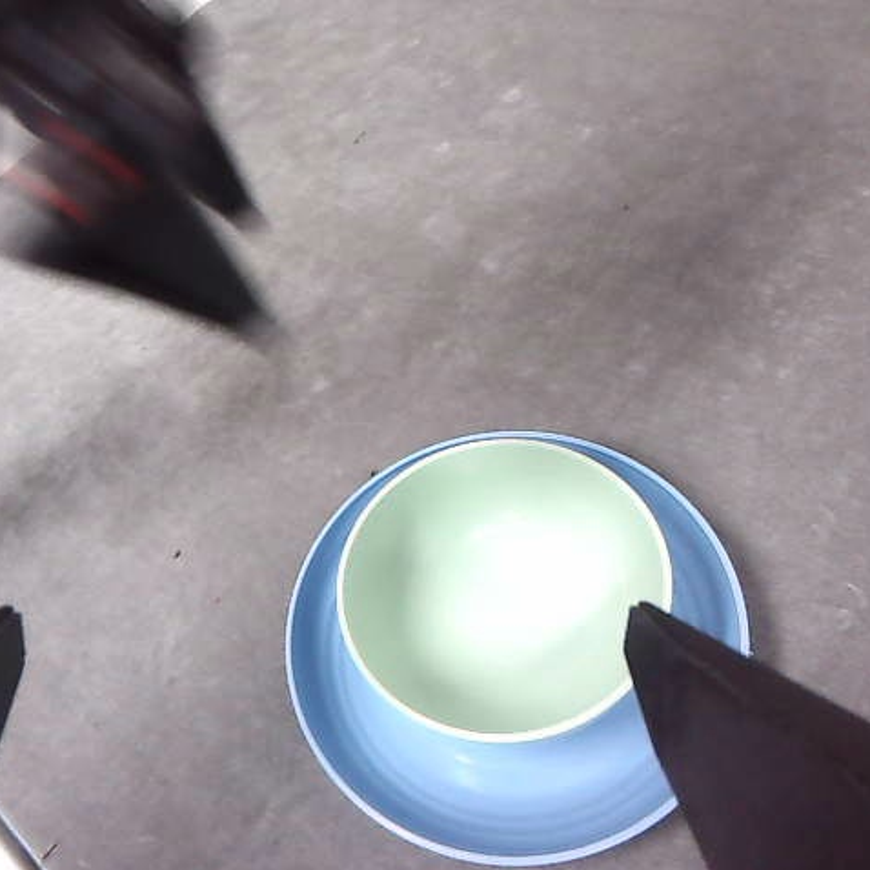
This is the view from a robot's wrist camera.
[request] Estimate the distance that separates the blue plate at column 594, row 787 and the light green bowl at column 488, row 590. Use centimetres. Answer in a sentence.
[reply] The blue plate at column 594, row 787 and the light green bowl at column 488, row 590 are 9.4 cm apart.
